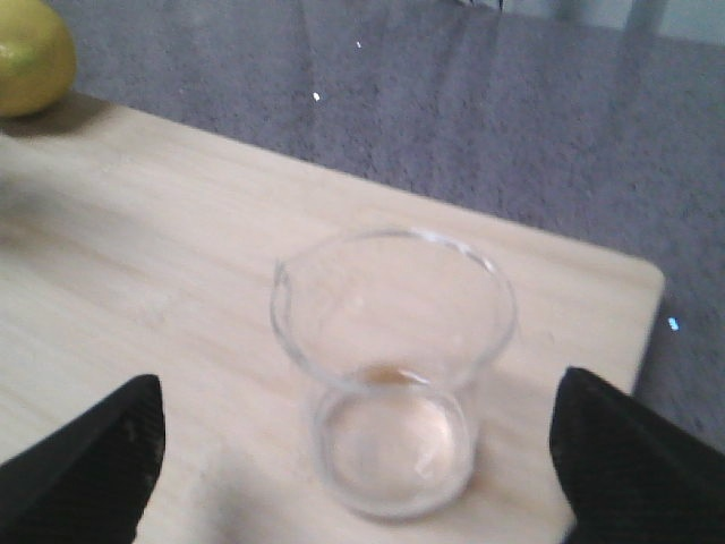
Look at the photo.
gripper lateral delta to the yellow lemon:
158 millimeters left
